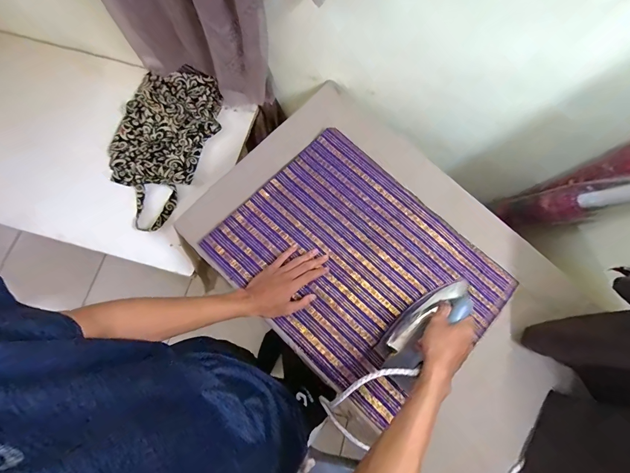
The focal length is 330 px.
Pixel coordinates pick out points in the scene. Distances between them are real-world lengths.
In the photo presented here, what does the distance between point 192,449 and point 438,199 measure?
71.6 centimetres

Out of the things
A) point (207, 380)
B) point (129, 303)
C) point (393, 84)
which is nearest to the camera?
point (129, 303)

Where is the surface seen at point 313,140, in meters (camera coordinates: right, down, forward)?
(-0.002, -0.206, 0.702)

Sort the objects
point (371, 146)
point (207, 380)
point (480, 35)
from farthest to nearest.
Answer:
point (371, 146)
point (480, 35)
point (207, 380)

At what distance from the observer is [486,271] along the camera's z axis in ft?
2.07

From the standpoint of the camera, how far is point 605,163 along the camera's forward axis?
708 mm

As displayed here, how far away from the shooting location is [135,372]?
351mm

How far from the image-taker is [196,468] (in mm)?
316

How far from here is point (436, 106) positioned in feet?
2.35

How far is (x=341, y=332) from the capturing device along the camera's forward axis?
59.9 cm

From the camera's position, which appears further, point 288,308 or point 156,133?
point 156,133

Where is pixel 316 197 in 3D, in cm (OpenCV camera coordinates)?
(0.4, -8.0, 67.1)

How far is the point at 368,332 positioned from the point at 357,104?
0.47m

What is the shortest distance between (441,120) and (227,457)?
74.9 cm

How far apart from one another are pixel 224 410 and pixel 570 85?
82.2 centimetres

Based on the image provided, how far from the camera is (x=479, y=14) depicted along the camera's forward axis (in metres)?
0.53

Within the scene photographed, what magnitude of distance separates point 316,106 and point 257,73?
0.16m

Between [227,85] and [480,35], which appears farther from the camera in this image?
[227,85]

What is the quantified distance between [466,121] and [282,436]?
2.449 feet

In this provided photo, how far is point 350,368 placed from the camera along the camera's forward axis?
1.906ft

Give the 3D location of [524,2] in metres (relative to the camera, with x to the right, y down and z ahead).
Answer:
(0.323, -0.361, 0.506)

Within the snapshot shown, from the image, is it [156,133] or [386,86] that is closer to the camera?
[386,86]

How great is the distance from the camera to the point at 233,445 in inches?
14.85
